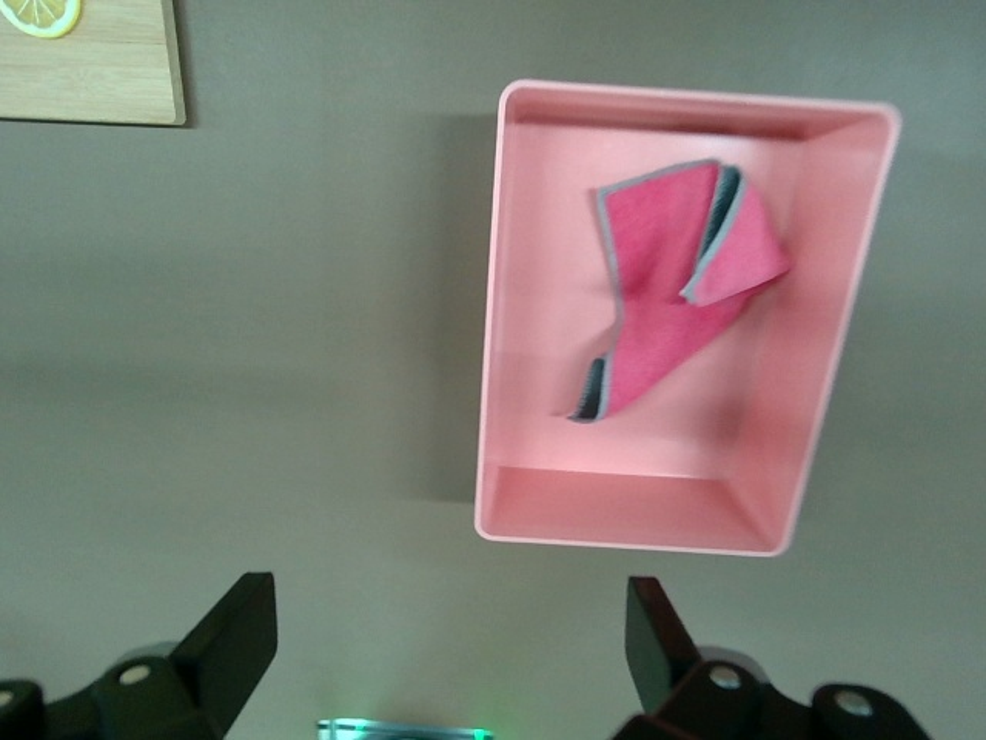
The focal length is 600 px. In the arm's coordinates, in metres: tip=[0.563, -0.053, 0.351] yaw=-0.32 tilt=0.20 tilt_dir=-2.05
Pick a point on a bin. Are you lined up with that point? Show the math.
Bin: pixel (492, 309)
Going straight down, the gripper lands at: (488, 345)
Offset right in the picture ≈ 0.002 m
Offset up in the picture ≈ 0.025 m
Picture right, in the arm's axes = (cos(yaw), sin(yaw)) = (cos(-0.32), sin(-0.32)) = (0.949, -0.315)
Picture up, in the arm's axes = (-sin(yaw), cos(yaw)) = (0.315, 0.949)
Move = offset right · picture right + offset up · picture up = 0.002 · (0.949, -0.315) + 0.025 · (0.315, 0.949) = (0.010, 0.023) m
Goal = tip + move = (0.563, -0.053) + (0.010, 0.023) = (0.573, -0.030) m
Length of the move = √(0.010² + 0.023²) = 0.025 m
Lined up (within 0.02 m)? 0.025 ≥ 0.02, so no
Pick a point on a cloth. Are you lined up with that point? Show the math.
Cloth: pixel (678, 295)
Going straight down, the gripper lands at: (488, 345)
Offset right in the picture ≈ 0.153 m
Offset up in the picture ≈ 0.016 m
Picture right, in the arm's axes = (cos(yaw), sin(yaw)) = (cos(-0.32), sin(-0.32)) = (0.949, -0.315)
Picture up, in the arm's axes = (-sin(yaw), cos(yaw)) = (0.315, 0.949)
Move = offset right · picture right + offset up · picture up = 0.153 · (0.949, -0.315) + 0.016 · (0.315, 0.949) = (0.150, -0.033) m
Goal = tip + move = (0.563, -0.053) + (0.150, -0.033) = (0.713, -0.086) m
Length of the move = √(0.150² + (-0.033)²) = 0.154 m
Lined up (within 0.02 m)? 0.154 ≥ 0.02, so no
